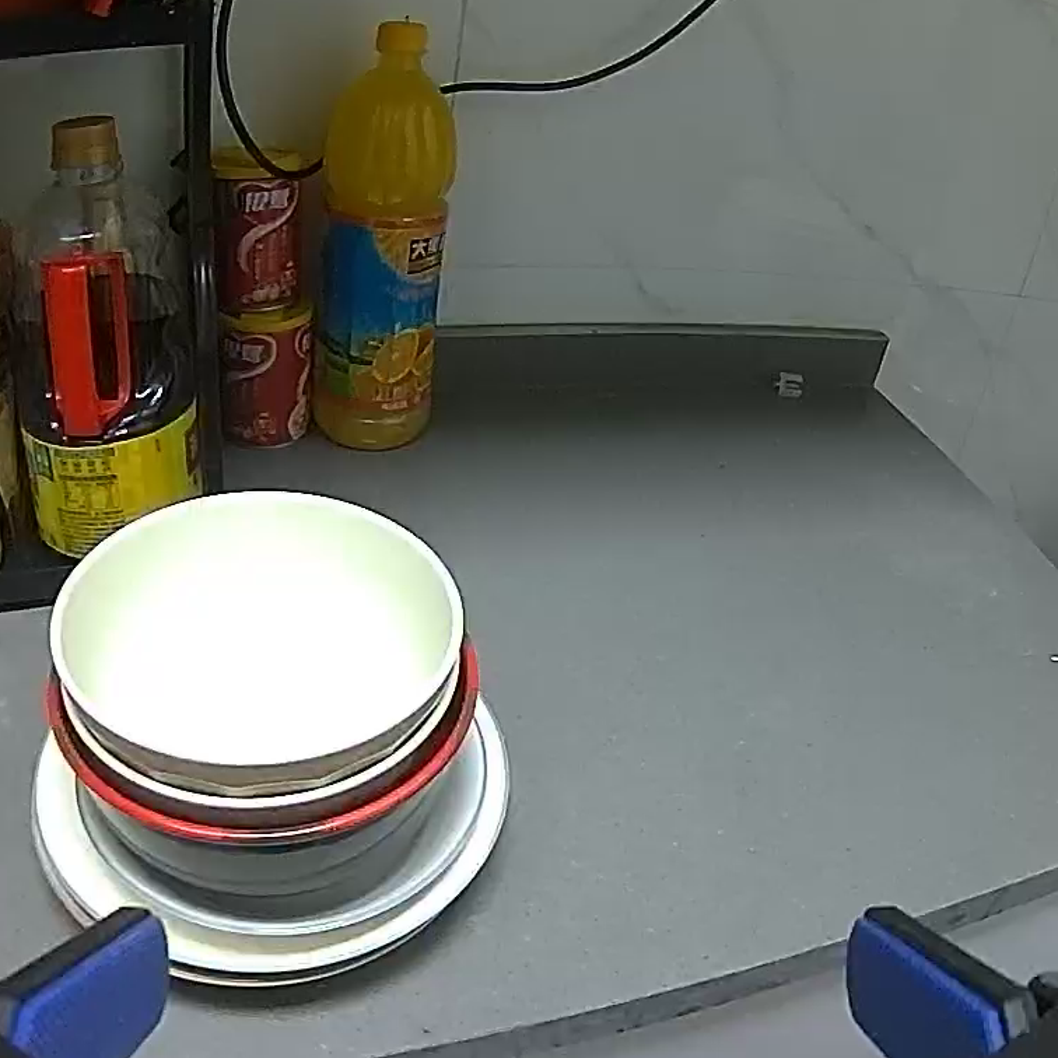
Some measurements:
The spot occupied by the white plate @ <90, 880> is where the white bowl @ <238, 640> needs to end up; what move in the camera's left/right, up/down and forward/back directions gets it there? (in millimeters) A rough figure will do.

left 52 / down 92 / back 37

Across the image, toward the red-rimmed bowl @ <230, 861>, which way does the orange juice bottle need to go? Left or right?

left

The red-rimmed bowl @ <230, 861> won't move. To reach it, does the white bowl @ <238, 640> go up or down in the image?

down

Using the orange juice bottle as the origin, is the red-rimmed bowl @ <230, 861> up or down along the image's vertical axis?

down

What is the depth of the orange juice bottle relative to the red-rimmed bowl @ <230, 861>, as seen from the camera: closer or farther?

farther

